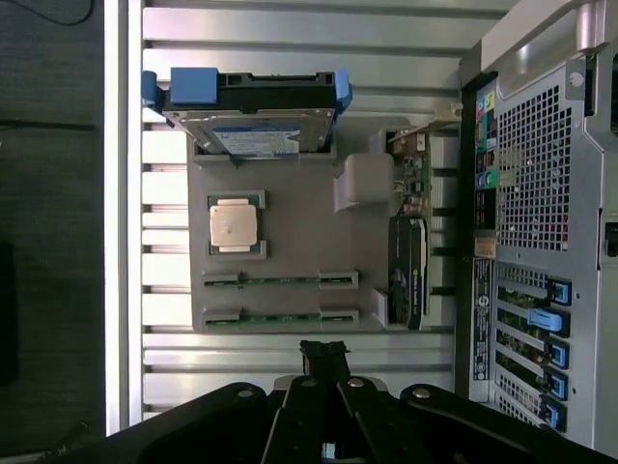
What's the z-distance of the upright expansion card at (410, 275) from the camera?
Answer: Approx. 30.2 cm
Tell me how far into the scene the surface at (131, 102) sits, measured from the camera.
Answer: Approx. 37.1 cm
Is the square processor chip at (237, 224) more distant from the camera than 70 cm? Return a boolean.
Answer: False
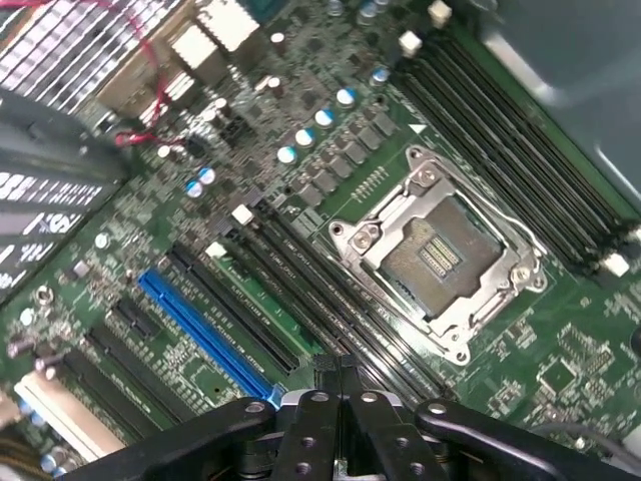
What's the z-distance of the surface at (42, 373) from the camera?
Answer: Approx. 20.5 cm
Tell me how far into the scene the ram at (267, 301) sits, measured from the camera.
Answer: Approx. 20.6 cm
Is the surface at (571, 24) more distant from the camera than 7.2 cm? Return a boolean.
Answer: True
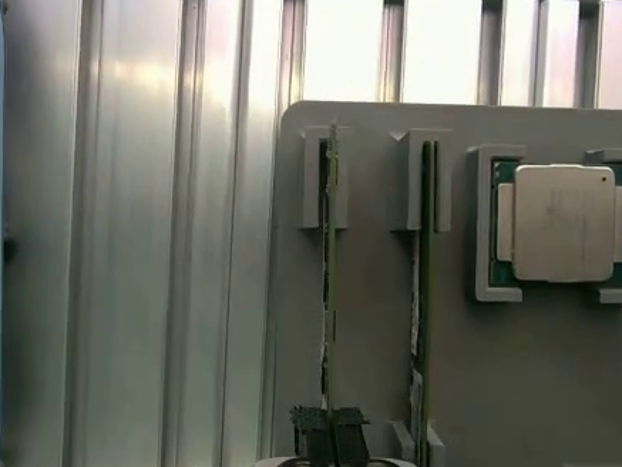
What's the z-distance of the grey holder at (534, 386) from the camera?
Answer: Approx. 21.9 cm
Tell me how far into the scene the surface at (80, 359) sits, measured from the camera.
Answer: Approx. 22.1 cm
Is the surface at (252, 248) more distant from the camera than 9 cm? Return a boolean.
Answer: True
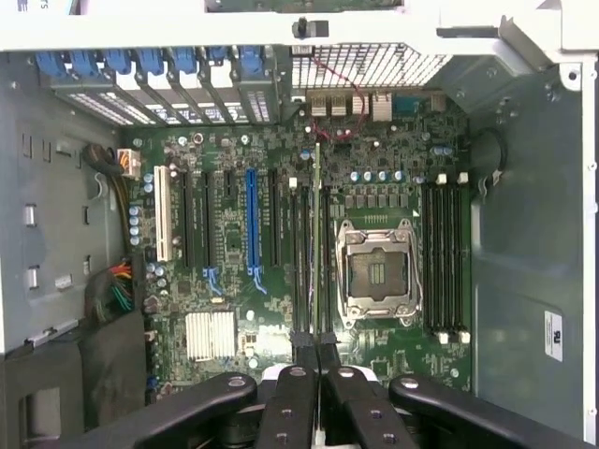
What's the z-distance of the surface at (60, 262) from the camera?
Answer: Approx. 25.2 cm
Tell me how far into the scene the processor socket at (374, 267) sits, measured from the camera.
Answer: Approx. 34.9 cm
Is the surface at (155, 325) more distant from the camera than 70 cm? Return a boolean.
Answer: False
